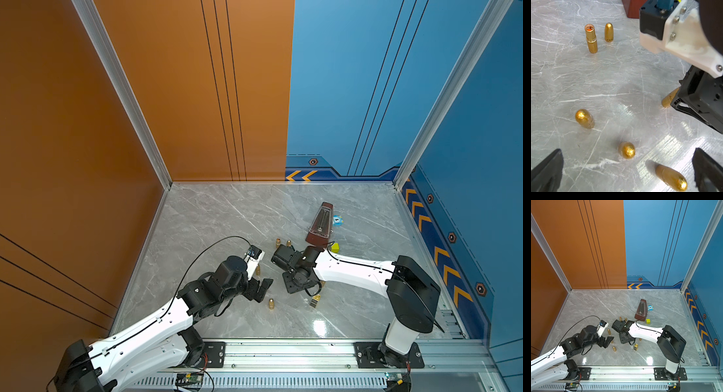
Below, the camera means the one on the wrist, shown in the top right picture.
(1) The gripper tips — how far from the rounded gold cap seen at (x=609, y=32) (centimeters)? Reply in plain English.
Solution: The gap is 22.9 cm.
